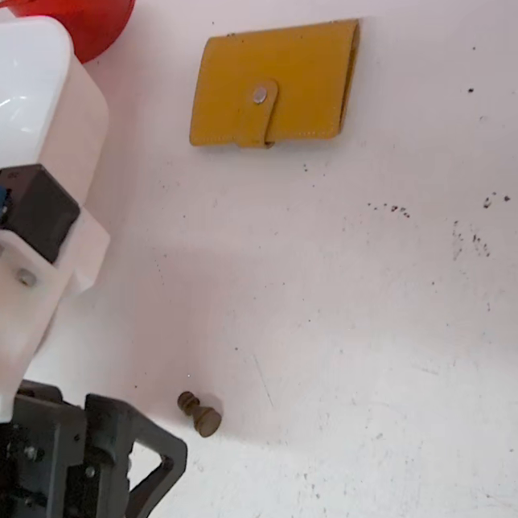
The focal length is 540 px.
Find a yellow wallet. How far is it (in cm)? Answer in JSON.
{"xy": [272, 91], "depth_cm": 34.4}
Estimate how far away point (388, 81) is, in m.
0.335
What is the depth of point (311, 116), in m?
0.333
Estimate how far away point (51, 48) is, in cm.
40.1
